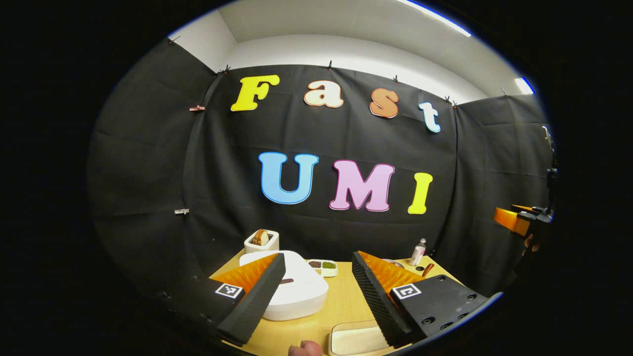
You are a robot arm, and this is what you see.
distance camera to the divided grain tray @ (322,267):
0.707 meters
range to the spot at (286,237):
0.844 meters
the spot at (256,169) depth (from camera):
0.843 meters
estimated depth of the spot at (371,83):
0.835 meters
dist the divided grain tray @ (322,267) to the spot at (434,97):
1.518 meters
